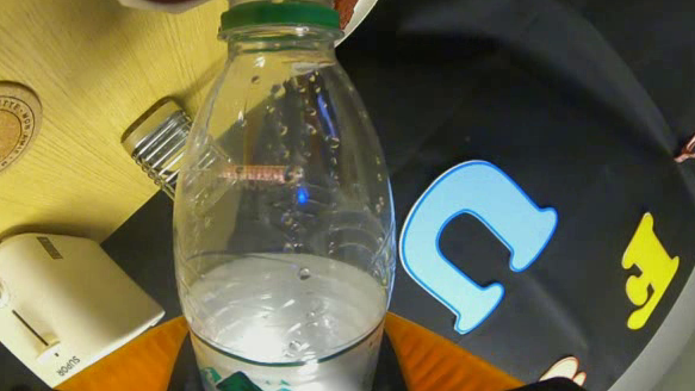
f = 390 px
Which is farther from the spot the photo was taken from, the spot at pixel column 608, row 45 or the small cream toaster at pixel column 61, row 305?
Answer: spot at pixel column 608, row 45
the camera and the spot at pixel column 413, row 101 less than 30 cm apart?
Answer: no
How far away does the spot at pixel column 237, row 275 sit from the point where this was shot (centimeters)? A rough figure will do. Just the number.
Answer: 9
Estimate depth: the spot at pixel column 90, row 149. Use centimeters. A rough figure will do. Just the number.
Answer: 33
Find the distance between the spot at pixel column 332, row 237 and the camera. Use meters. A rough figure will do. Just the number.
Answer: 0.09
